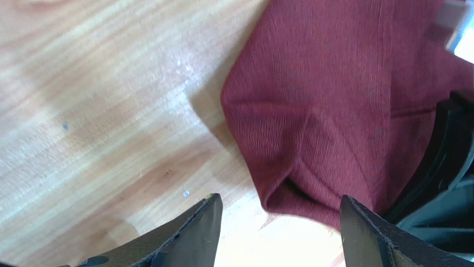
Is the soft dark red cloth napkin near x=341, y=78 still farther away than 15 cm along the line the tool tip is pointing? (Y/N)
N
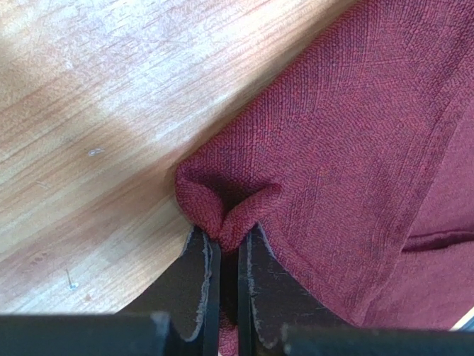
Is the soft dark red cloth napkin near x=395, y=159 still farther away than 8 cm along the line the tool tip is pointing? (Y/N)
N
